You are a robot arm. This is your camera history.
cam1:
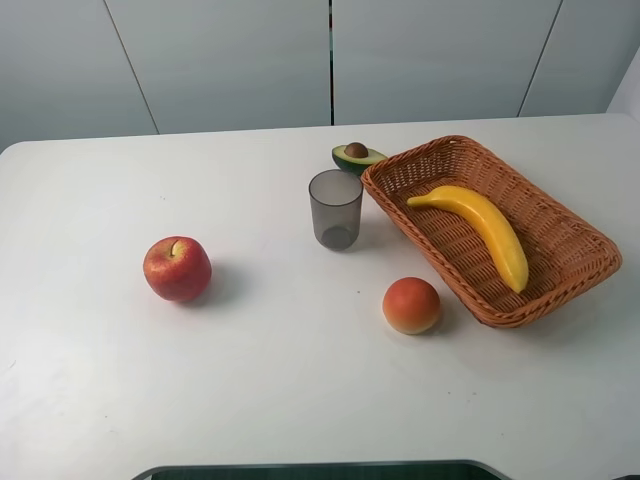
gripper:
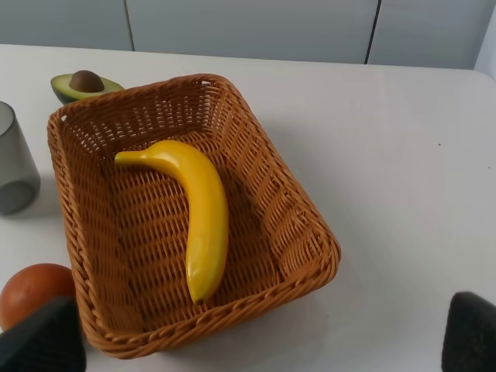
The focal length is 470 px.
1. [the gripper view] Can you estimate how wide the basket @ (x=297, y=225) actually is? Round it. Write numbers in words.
eight inches
